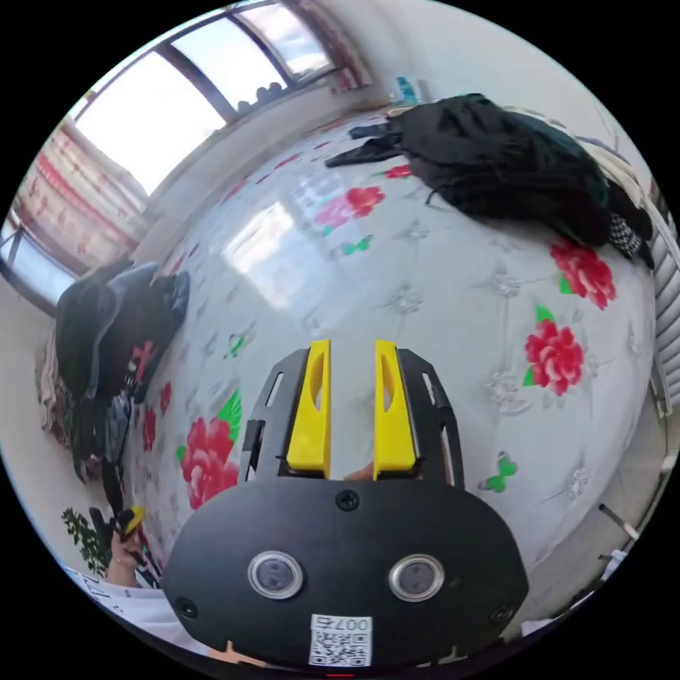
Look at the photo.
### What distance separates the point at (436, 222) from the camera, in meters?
0.276

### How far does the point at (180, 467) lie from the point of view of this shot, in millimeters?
314

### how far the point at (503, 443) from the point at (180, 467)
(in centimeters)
58.8

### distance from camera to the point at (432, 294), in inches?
9.3

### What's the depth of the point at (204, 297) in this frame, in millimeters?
499

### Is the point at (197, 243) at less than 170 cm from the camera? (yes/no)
Yes

